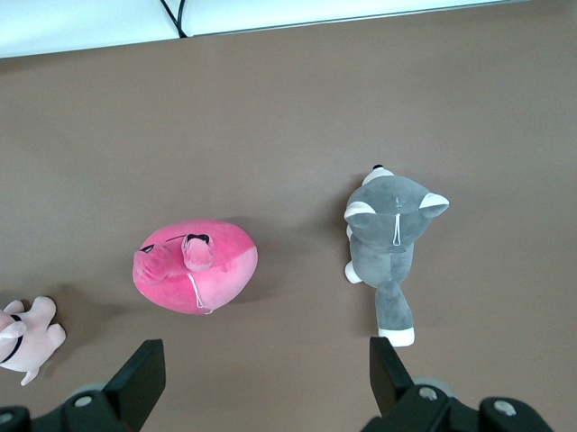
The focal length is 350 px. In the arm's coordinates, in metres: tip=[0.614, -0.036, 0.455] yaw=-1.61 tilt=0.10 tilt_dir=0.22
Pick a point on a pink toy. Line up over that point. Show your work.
Pink toy: pixel (195, 265)
Spot straight below the gripper: (289, 246)
Gap right in the picture ≈ -0.113 m
Gap up in the picture ≈ -0.003 m
Picture right, in the arm's axes = (cos(yaw), sin(yaw)) = (cos(-1.61), sin(-1.61)) = (-0.039, -0.999)
Picture up, in the arm's axes = (-sin(yaw), cos(yaw)) = (0.999, -0.039)
Move = gap right * picture right + gap up * picture up = -0.113 * (-0.039, -0.999) + (-0.003) * (0.999, -0.039) = (0.001, 0.113) m
Goal = tip + move = (0.614, -0.036) + (0.001, 0.113) = (0.615, 0.077) m
Distance to move = sqrt(0.001^2 + 0.113^2) = 0.113 m
Already lined up (within 0.02 m)? 0.113 >= 0.02, so no
